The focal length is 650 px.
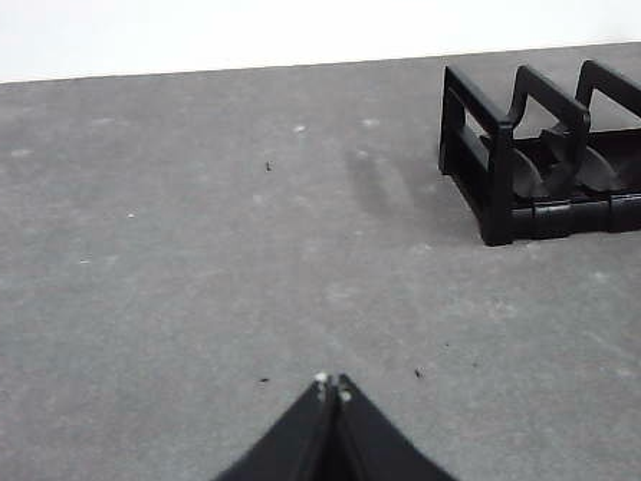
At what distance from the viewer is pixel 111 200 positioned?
1.547ft

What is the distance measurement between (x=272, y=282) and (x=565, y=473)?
187 millimetres

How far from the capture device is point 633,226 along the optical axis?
1.338 ft

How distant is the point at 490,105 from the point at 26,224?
0.313 metres

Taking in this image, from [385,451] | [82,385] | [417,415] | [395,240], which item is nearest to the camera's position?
[385,451]

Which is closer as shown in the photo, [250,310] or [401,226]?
[250,310]

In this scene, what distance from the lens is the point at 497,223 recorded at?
395mm

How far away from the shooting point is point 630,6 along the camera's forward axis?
0.758 metres

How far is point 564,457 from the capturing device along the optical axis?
26.0 cm

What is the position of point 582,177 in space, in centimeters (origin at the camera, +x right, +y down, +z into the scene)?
(17.3, -4.2, 43.1)

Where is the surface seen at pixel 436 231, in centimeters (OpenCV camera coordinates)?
(7.4, -0.5, 41.7)

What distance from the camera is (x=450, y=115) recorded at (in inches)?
19.01

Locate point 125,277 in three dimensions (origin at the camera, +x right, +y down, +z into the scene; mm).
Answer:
(-114, 22, 386)

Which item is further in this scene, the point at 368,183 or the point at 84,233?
the point at 368,183

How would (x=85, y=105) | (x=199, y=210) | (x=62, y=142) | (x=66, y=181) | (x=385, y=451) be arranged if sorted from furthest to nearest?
1. (x=85, y=105)
2. (x=62, y=142)
3. (x=66, y=181)
4. (x=199, y=210)
5. (x=385, y=451)

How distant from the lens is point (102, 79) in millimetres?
722

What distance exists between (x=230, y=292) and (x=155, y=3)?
44.8 cm

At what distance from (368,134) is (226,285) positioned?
0.779 feet

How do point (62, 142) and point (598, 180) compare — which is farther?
point (62, 142)

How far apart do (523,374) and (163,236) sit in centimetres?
24.2

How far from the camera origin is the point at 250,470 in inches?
3.55

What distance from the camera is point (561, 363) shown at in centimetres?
30.7

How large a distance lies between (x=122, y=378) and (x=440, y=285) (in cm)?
17.6
